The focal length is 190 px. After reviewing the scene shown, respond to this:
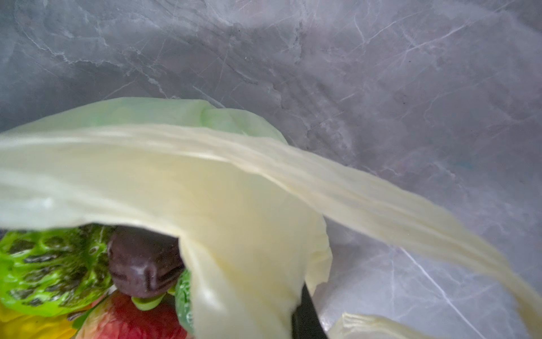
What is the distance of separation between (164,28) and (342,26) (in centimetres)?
17.5

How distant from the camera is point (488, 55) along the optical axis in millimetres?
155

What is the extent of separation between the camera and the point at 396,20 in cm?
16.6

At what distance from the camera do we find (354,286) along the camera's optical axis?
0.153 meters

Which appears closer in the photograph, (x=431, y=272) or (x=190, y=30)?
(x=431, y=272)

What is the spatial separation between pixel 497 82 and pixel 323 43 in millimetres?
144

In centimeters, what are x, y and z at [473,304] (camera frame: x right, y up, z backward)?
(14.4, -10.0, -14.3)

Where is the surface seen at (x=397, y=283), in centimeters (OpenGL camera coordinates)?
(9.1, -8.8, -15.0)

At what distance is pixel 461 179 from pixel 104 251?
0.268 metres

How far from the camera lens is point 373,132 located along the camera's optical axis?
0.527ft

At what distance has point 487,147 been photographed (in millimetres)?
150

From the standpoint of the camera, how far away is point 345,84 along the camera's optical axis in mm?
166

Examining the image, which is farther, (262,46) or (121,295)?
(262,46)

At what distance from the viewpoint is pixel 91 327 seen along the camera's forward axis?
12.4 centimetres

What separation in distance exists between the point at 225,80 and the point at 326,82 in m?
0.093

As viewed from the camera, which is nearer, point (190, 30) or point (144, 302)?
point (144, 302)

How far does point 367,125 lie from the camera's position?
16.2 centimetres

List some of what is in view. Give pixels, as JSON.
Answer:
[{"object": "loose bag handle", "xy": [411, 223]}]
